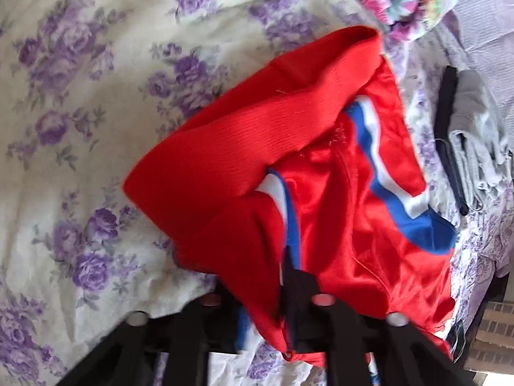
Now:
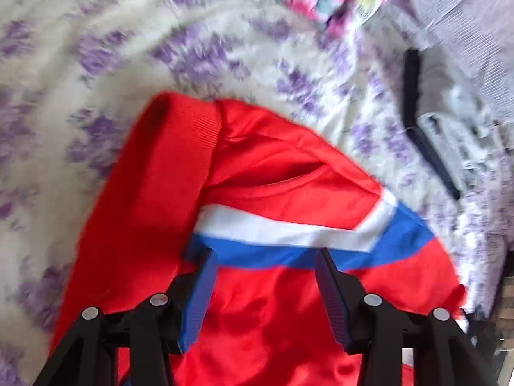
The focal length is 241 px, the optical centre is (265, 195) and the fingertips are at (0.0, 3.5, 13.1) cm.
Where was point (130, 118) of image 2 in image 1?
[224, 65]
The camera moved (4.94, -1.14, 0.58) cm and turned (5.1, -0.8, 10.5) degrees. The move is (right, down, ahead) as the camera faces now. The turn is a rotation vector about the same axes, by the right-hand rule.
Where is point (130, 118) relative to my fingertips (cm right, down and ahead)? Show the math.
Match in image 1: (224, 65)
Lens distortion: too large to triangulate
Depth ~ 12.9 cm
Right of the camera ~ -8.5 cm
Down from the camera ~ -4.8 cm
From the fingertips = (right, down, depth) - fingertips = (-8.5, -4.8, 12.9) - (0.0, 3.5, 13.1) = (-8.5, -8.3, -0.2) cm
Would the fingertips close on that exact spot? no
